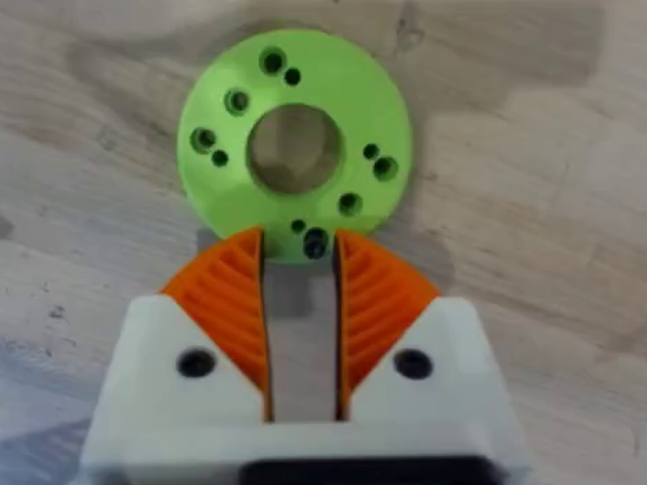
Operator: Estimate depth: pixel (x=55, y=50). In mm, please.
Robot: It's roughly 188 millimeters from the lens.
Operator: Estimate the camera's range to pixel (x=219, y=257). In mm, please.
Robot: Estimated at 174 millimeters.
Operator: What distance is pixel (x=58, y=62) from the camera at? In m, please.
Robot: Looks like 0.189 meters.
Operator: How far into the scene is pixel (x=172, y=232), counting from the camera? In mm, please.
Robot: It's about 212 millimeters away.
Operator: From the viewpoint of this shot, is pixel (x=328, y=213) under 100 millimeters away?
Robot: no
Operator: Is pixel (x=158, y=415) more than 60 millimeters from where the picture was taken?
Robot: yes
